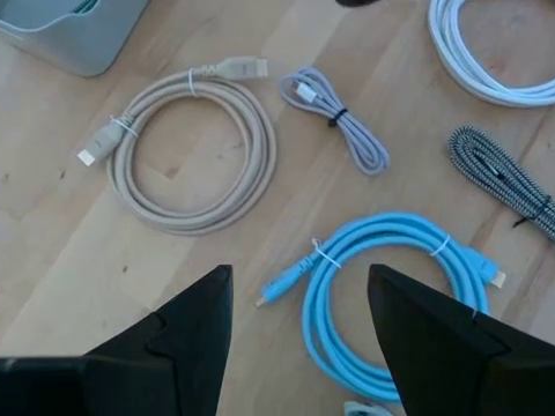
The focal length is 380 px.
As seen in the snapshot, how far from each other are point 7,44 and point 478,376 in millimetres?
445

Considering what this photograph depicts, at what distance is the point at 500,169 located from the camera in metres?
0.298

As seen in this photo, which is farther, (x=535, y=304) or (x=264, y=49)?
(x=264, y=49)

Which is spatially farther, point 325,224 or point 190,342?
point 325,224

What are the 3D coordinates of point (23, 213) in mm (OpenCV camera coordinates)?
(-223, 5, 318)

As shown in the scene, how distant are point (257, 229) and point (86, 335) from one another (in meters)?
0.166

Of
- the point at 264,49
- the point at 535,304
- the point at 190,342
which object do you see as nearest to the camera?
the point at 190,342

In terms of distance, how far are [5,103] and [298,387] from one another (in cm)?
36.1

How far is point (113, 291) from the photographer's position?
30.5 cm

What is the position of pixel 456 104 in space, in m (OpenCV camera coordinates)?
(0.151, -0.087, 0.322)

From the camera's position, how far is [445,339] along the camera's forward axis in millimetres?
69

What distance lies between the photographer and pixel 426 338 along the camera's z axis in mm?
75

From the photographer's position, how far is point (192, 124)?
0.326 metres

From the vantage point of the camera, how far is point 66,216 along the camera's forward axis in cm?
31.7

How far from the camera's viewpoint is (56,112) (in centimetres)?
33.2

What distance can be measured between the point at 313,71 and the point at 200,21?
0.120m

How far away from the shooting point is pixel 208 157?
1.052 ft

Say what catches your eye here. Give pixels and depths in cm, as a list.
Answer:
- light-blue coil (456,261): 28.3 cm
- beige coil (193,146): 32.3 cm
